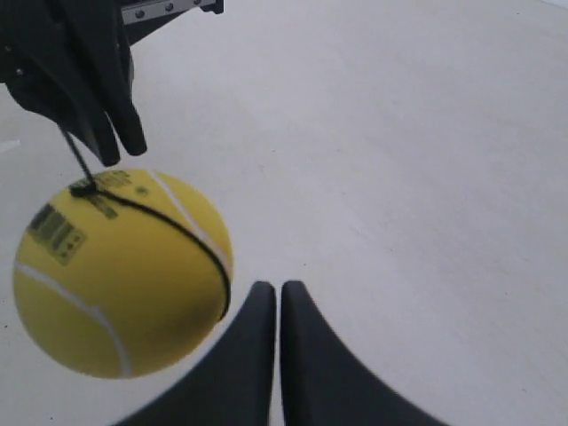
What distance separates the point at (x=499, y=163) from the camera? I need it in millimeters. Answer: 327 mm
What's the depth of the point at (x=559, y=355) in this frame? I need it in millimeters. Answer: 215 mm
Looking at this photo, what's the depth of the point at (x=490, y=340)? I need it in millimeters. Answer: 226 mm
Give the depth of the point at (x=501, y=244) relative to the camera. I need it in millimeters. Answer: 271 mm
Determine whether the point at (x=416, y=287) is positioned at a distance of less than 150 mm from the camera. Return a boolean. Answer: false
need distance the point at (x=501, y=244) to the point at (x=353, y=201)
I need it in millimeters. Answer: 100 mm
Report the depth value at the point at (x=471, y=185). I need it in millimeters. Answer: 314 mm
